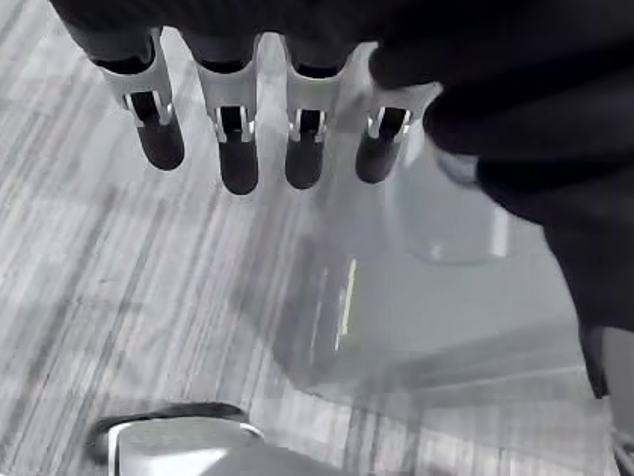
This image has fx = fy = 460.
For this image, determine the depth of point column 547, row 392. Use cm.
38.0 cm.
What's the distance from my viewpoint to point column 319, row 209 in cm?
68.7 cm.
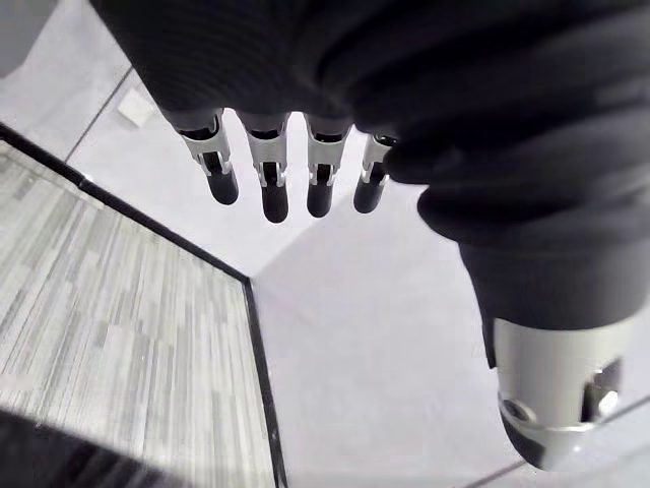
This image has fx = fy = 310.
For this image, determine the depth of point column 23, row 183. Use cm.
82.1 cm.
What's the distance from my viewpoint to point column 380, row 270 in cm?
111.6 cm.
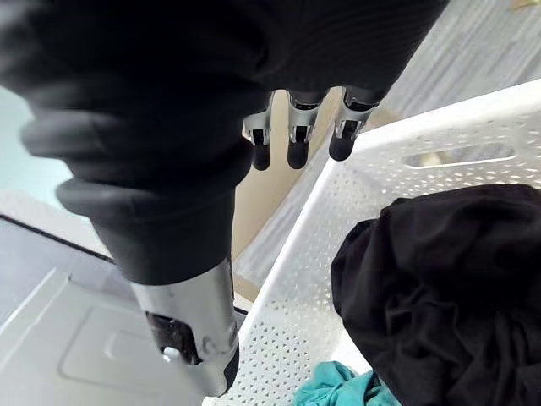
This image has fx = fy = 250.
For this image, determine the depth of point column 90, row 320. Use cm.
42.2 cm.
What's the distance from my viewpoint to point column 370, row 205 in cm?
33.8 cm.
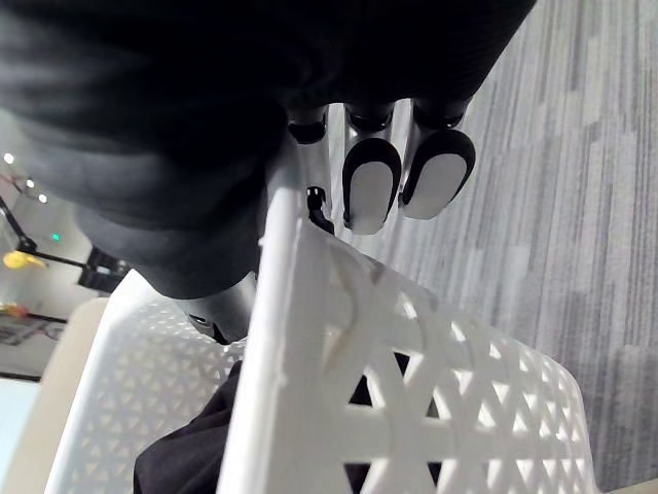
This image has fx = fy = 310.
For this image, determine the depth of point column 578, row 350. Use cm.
53.5 cm.
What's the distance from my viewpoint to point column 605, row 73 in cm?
63.9 cm.
